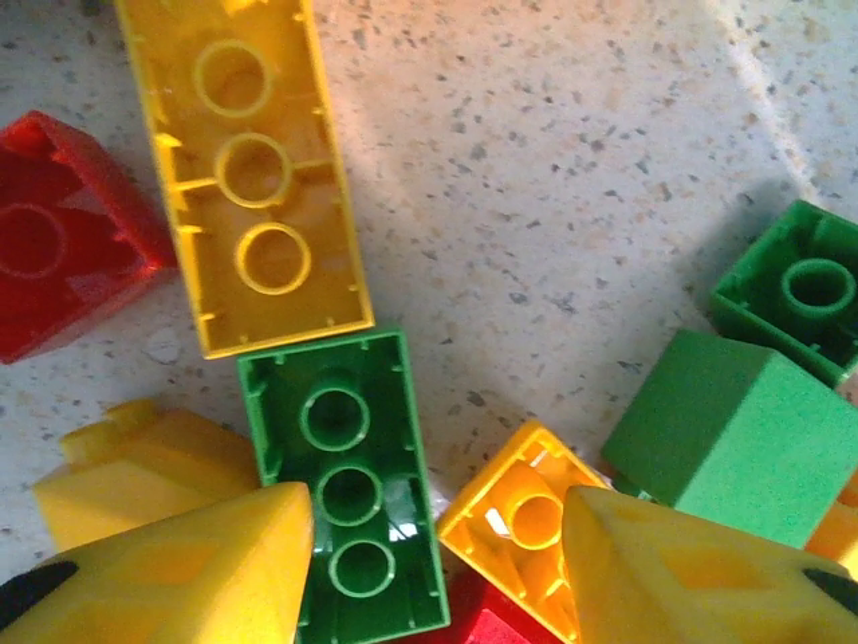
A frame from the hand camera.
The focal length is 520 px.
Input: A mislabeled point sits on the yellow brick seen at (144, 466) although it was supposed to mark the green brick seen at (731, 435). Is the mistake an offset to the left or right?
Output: left
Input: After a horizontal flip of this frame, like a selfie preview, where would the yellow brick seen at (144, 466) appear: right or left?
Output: right
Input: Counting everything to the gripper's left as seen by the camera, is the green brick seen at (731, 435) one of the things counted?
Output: no
